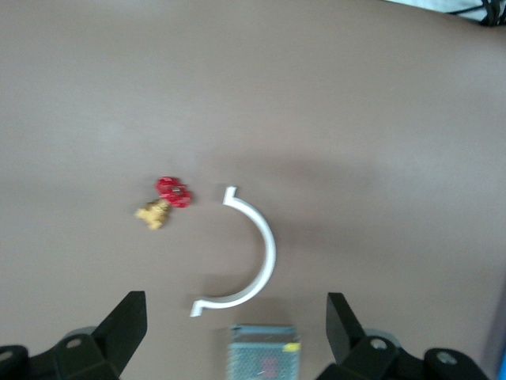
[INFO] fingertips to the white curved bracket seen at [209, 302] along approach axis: 27.1cm
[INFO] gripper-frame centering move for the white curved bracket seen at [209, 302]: left: 5.7cm, down: 12.1cm
